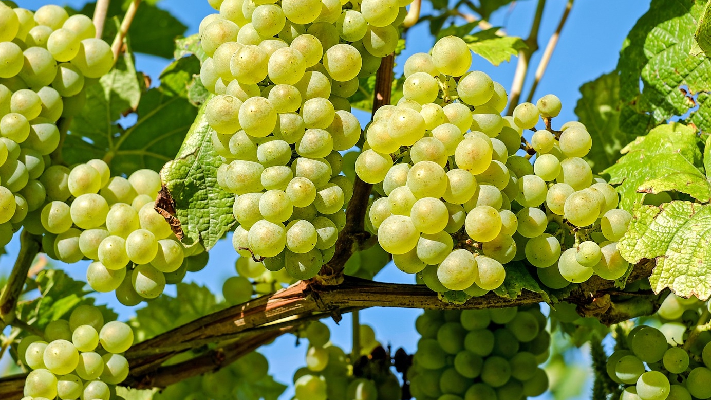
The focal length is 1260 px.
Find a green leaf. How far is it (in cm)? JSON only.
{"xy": [199, 184], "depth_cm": 49.9}
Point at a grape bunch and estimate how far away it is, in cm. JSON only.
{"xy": [289, 85], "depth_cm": 46.5}
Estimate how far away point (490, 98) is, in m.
0.47
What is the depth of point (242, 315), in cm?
51.8
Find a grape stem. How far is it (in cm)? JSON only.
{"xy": [263, 327], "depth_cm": 52.7}
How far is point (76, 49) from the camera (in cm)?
55.2
